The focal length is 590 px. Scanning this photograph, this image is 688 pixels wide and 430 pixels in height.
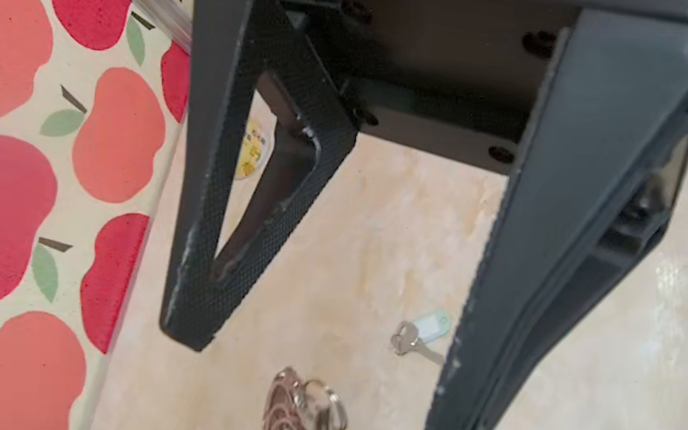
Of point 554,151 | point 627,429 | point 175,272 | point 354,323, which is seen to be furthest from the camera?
point 354,323

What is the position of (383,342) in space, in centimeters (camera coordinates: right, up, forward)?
(3.4, -10.9, 55.8)

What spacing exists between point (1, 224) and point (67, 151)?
0.411 ft

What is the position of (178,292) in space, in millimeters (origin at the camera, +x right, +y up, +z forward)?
(-36, -15, 126)

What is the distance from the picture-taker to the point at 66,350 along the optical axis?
0.724 meters

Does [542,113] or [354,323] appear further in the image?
[354,323]

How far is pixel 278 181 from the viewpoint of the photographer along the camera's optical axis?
0.162 meters

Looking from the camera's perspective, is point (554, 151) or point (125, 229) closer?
point (554, 151)

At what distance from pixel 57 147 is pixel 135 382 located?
29.5 cm

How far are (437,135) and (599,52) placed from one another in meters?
0.063

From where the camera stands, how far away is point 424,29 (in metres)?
0.127

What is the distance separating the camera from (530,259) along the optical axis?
0.097 m

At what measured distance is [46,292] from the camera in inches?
27.92

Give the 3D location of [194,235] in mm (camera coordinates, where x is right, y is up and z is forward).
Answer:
(-33, -4, 125)

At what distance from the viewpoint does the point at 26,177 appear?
0.695 meters

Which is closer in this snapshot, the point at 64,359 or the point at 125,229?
the point at 64,359

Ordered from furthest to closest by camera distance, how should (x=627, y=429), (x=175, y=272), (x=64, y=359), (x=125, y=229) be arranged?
(x=125, y=229)
(x=64, y=359)
(x=627, y=429)
(x=175, y=272)

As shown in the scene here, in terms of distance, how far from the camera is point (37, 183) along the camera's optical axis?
0.706 metres

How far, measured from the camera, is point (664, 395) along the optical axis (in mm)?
436

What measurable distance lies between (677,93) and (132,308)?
0.744m

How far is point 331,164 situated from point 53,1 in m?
0.724

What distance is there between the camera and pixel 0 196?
666 millimetres

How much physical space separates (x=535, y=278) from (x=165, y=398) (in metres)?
0.637
